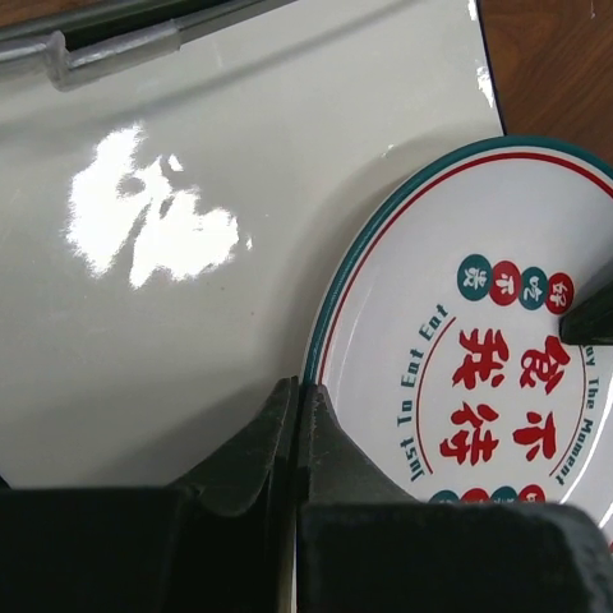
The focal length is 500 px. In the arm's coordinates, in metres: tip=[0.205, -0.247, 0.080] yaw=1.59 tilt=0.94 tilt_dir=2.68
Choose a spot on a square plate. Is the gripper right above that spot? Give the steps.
Square plate: pixel (169, 256)
Where the gripper would land: (281, 385)
Error right in the image ≈ -0.036 m
Error up in the image ≈ 0.040 m
Image right, in the arm's axes = (cos(yaw), sin(yaw)) = (cos(1.59), sin(1.59)) = (-0.019, 1.000)
Image up, in the arm's axes = (-sin(yaw), cos(yaw)) = (-1.000, -0.019)
Move = error right · image right + error up · image up = -0.036 · (-0.019, 1.000) + 0.040 · (-1.000, -0.019) = (-0.039, -0.037) m
Goal = tip + move = (0.205, -0.247) + (-0.039, -0.037) = (0.166, -0.284) m
Distance to move = √((-0.039)² + (-0.037)²) = 0.054 m
Lined up (within 0.02 m)? 0.054 ≥ 0.02, so no
